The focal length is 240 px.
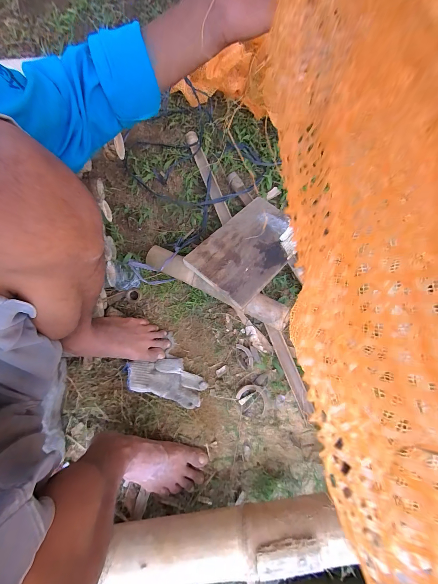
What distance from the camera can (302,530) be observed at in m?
0.409

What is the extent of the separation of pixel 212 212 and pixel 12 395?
1.904 ft

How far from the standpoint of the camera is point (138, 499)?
20.97 inches

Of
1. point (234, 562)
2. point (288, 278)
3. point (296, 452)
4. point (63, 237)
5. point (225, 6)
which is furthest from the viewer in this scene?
point (288, 278)

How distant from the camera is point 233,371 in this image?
59.7cm

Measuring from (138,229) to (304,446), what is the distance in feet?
2.257

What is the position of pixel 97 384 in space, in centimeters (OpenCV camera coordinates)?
(-28.8, 21.5, 57.3)

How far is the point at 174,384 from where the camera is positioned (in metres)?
0.580

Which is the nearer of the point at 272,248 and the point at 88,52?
the point at 88,52

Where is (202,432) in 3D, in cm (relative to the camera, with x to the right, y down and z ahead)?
(-3.8, 32.3, 56.6)

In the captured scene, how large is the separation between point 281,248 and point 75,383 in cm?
58.7

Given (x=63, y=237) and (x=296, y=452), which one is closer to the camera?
(x=63, y=237)

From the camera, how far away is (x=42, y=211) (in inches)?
5.41

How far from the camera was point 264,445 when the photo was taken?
1.815ft

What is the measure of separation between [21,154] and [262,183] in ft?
2.212

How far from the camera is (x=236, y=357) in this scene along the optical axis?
607mm

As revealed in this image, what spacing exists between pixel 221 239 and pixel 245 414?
0.423 meters

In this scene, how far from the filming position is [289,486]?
21.25 inches

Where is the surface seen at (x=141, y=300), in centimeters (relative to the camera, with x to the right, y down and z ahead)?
(-20.0, 1.9, 61.6)

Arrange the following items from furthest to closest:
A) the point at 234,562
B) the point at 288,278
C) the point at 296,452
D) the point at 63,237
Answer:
1. the point at 288,278
2. the point at 296,452
3. the point at 234,562
4. the point at 63,237

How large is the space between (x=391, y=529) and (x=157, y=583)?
16.13 inches

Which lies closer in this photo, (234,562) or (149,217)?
(234,562)

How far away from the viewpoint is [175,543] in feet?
1.427
